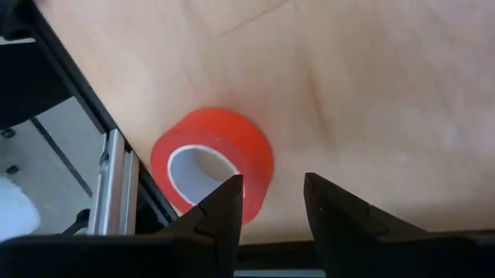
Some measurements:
end effector centering move for the black frame rail located at (78, 83):
114 millimetres left, 35 millimetres up.
range to the red tape roll located at (213, 164) from gripper tips:
50 millimetres.
forward reach from the jaw tips to the black frame rail located at (78, 83):
58 millimetres.
